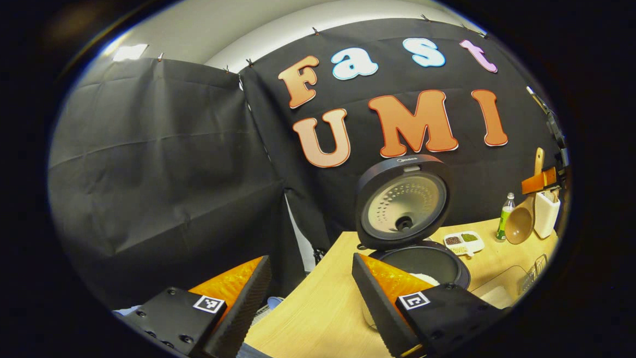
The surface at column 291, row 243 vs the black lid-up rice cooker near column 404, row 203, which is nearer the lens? Closer: the black lid-up rice cooker near column 404, row 203
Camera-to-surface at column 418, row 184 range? Roughly 12.4 inches.
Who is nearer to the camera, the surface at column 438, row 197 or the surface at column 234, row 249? The surface at column 438, row 197 is closer to the camera.
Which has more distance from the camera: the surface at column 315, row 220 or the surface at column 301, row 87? Looks like the surface at column 315, row 220.
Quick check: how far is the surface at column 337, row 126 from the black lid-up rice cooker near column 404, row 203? ~24.3 inches
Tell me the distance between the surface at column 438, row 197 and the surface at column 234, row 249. That's roughly 33.3 inches.
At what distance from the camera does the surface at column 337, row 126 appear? Looks like 33.3 inches.
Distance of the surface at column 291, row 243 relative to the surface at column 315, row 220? I'd say 11.1 inches.
